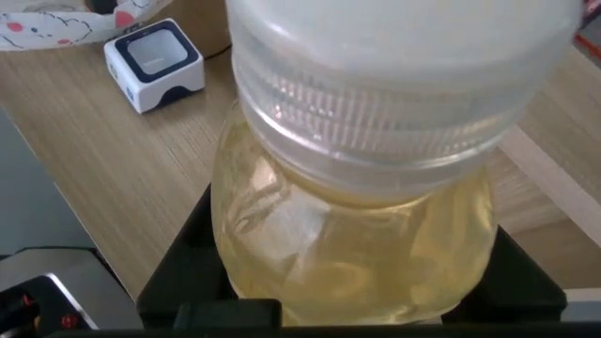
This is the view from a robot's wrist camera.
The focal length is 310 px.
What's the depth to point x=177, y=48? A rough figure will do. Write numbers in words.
Seventeen inches
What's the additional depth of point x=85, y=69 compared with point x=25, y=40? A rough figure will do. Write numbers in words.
Three inches
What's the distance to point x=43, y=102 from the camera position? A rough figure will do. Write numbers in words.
Sixteen inches
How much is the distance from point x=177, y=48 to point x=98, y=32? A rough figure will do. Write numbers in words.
Four inches
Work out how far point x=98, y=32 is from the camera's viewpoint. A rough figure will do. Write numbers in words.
Sixteen inches
